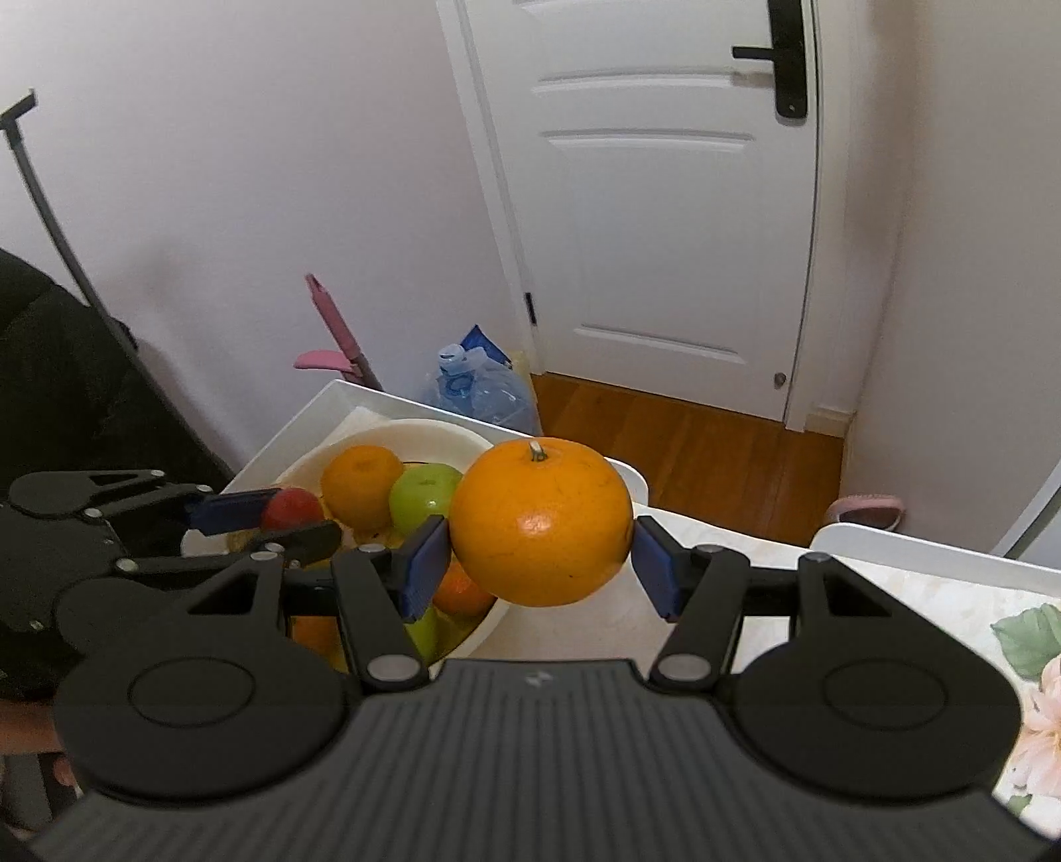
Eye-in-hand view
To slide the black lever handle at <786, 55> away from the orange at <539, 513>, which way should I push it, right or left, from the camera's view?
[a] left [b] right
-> b
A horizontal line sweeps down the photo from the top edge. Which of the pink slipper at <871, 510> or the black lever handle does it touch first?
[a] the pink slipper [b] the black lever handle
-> b
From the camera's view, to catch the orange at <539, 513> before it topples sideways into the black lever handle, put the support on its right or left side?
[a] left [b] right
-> b
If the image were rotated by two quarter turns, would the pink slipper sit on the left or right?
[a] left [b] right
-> a
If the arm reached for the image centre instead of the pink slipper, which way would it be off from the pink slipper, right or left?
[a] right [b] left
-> b
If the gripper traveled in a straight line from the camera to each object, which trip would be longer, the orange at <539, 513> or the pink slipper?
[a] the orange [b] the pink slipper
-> b
